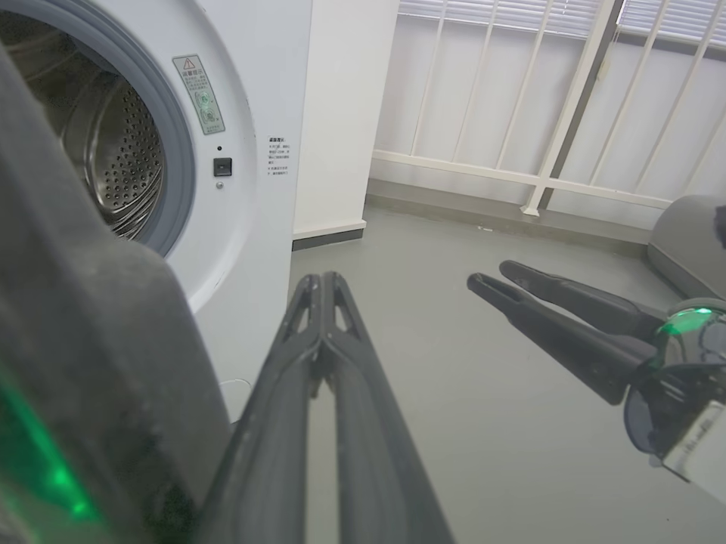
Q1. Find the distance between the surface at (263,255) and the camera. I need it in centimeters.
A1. Around 50.8 cm.

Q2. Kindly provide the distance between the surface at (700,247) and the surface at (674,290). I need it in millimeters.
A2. Around 176 mm.

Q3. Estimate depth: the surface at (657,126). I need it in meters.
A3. Around 1.465 m.

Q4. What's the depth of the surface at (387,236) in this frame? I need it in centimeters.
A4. Around 153.3 cm.

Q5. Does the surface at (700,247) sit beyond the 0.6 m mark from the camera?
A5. Yep.

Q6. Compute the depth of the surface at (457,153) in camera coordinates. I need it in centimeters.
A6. Around 184.0 cm.

